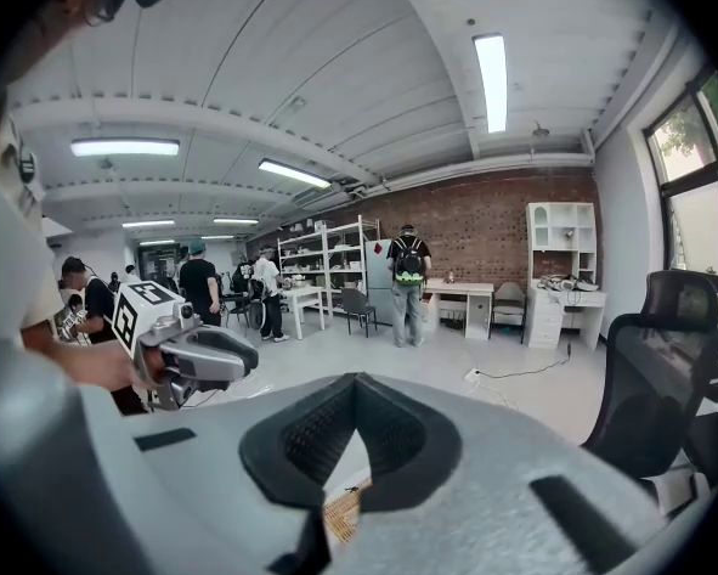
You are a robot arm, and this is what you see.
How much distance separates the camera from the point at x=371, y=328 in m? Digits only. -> 3.28
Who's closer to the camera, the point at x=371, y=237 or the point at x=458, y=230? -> point at x=458, y=230
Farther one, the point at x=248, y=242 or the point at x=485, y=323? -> point at x=248, y=242
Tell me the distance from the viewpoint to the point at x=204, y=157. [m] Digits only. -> 1.84
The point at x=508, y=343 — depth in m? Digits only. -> 2.16
